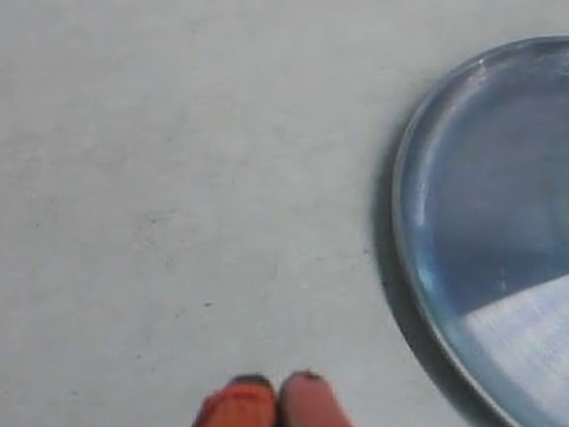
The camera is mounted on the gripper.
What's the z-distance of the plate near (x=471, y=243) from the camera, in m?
0.412
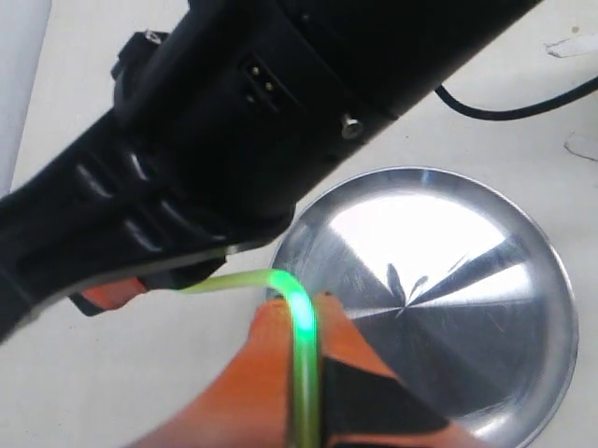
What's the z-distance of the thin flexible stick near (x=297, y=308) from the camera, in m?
0.104
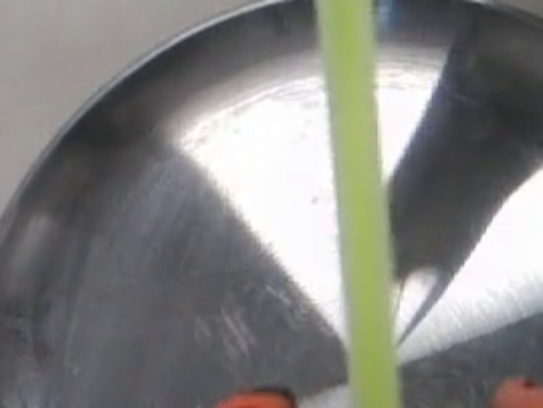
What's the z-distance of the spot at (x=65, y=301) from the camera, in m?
0.344
